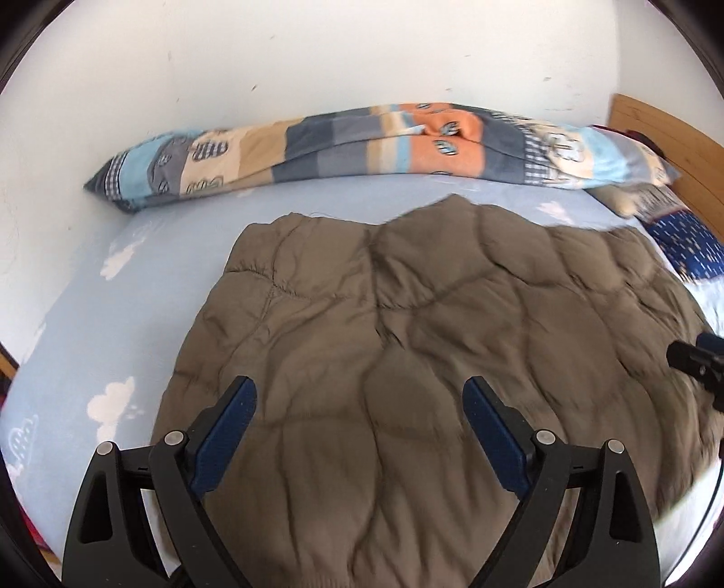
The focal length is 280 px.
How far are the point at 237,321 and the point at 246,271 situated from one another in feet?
0.151

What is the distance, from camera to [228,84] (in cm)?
74.3

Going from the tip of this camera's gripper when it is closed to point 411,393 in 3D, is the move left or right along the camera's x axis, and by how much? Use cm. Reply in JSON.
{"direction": "right", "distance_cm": 2.7}

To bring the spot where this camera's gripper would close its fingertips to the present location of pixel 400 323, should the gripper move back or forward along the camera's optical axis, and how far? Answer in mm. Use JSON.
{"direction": "forward", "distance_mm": 46}

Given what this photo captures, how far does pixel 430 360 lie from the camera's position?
0.483ft

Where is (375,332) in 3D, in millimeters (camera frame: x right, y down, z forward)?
(9, 18, 174)

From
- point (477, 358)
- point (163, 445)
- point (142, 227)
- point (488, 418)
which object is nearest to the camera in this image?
point (163, 445)

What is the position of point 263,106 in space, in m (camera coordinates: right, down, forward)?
(-0.372, -0.750, 0.828)

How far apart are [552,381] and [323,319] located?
0.143 metres

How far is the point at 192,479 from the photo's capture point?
0.054 m

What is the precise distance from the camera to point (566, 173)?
0.500 metres

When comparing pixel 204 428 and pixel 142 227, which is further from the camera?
pixel 142 227

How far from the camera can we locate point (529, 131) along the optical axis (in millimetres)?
501

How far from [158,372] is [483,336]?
32.6 cm

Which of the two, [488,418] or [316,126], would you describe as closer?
[488,418]

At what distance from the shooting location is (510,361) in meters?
0.129

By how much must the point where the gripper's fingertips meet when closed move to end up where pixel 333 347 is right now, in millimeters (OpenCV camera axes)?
(-16, -9, 34)

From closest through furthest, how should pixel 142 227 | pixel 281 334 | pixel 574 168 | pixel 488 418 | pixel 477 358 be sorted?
pixel 488 418
pixel 477 358
pixel 281 334
pixel 574 168
pixel 142 227

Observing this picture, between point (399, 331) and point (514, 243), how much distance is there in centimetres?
10.6

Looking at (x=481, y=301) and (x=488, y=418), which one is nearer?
(x=488, y=418)

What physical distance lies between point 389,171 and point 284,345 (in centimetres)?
53.5

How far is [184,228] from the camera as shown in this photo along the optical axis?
0.502 meters

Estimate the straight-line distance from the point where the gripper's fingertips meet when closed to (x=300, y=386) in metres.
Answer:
0.039

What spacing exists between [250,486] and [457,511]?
0.323 feet

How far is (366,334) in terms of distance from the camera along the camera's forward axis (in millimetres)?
172

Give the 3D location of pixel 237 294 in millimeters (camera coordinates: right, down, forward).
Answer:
(-90, -6, 192)

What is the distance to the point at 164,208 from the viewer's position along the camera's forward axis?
0.619 m
